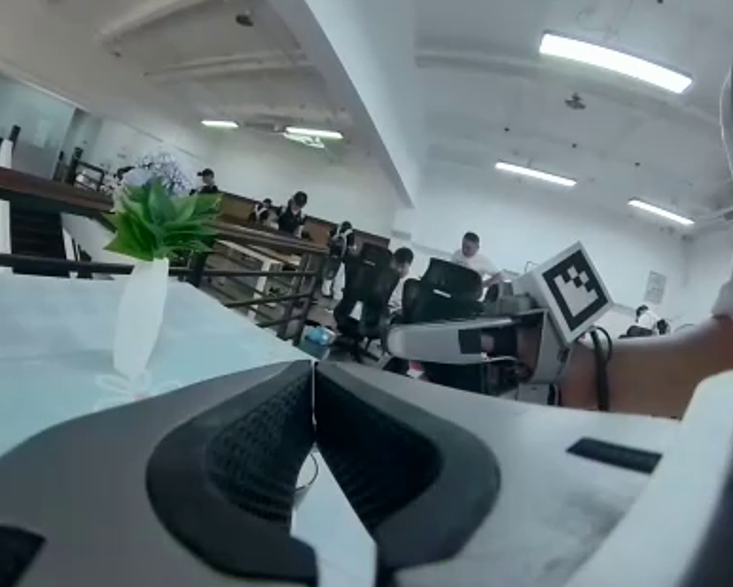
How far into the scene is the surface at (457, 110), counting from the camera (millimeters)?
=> It's about 3598 millimeters away.
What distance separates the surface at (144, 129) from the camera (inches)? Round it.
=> It's roughly 167 inches from the lens.
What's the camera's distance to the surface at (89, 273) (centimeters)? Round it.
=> The camera is 67 centimeters from the surface at (89, 273).
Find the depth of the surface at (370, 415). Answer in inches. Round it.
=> Roughly 3 inches.
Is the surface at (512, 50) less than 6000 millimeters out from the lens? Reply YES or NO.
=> YES
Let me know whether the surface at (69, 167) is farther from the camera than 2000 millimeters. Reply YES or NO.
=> YES
